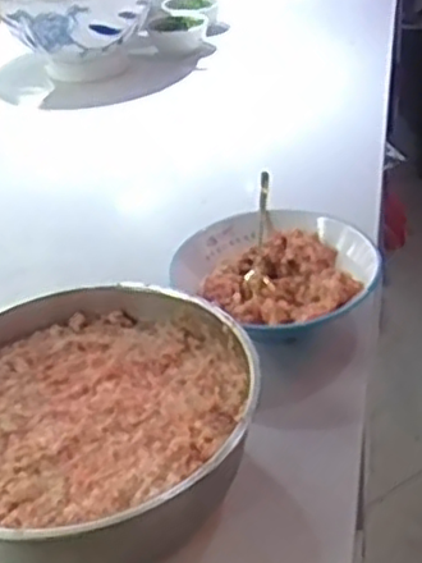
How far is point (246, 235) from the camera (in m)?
0.77
